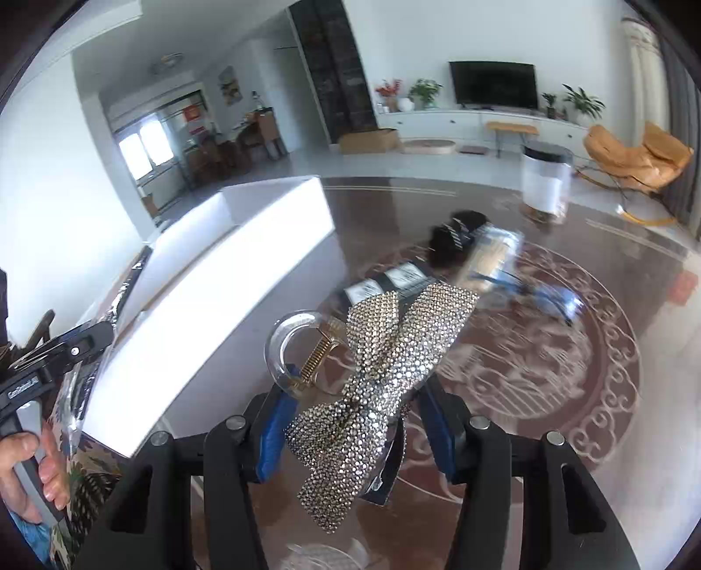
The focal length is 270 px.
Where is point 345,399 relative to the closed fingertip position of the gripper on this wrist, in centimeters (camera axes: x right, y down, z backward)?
(-0.4, 0.1, 3.2)

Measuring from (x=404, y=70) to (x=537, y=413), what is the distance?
10.990 ft

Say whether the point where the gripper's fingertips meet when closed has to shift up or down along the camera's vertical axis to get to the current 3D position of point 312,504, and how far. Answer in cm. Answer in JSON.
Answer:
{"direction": "down", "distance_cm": 3.8}

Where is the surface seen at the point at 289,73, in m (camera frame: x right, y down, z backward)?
(-1.121, -3.936, -3.332)

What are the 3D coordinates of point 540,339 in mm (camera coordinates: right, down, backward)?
(186, 39, -220)

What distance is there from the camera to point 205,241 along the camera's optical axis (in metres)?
0.55

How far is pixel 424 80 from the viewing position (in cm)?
212.6

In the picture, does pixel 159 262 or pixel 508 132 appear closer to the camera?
pixel 159 262

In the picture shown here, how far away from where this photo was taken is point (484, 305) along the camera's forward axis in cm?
26.9

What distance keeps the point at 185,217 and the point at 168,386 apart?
0.40 m

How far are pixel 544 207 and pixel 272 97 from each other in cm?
472.5

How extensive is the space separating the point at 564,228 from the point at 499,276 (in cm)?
19.7

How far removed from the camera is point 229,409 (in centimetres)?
25.0

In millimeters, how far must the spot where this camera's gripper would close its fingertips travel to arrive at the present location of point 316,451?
47

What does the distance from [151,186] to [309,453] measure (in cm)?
581.6

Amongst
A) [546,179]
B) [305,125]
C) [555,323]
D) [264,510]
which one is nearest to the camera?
[264,510]

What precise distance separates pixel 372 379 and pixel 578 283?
0.32m

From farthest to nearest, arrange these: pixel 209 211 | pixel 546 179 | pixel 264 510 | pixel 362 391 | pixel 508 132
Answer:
pixel 508 132, pixel 209 211, pixel 546 179, pixel 264 510, pixel 362 391

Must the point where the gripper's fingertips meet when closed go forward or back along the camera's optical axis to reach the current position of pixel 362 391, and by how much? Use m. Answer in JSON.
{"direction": "back", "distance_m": 0.032}

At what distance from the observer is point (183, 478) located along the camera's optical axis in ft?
0.18

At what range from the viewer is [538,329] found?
9.05 inches

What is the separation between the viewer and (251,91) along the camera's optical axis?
11.007 ft

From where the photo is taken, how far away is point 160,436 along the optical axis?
6.1cm

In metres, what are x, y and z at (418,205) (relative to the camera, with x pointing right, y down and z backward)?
(0.117, -0.175, -0.463)

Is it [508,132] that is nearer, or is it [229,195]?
[229,195]

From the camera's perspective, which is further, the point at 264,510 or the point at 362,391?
the point at 264,510

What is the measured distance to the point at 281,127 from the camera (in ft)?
12.35
